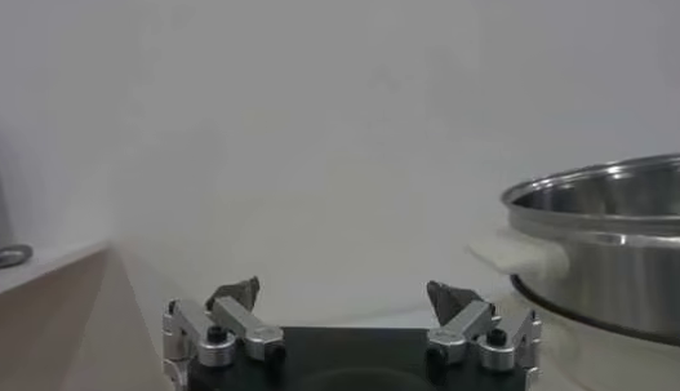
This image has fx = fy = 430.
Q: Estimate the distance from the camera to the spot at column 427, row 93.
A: 67.8 cm
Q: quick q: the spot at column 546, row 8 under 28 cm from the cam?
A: Nope
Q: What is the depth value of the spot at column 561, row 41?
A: 65.8 cm
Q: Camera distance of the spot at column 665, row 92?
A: 65.6 cm
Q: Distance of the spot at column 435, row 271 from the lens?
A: 71.8 cm
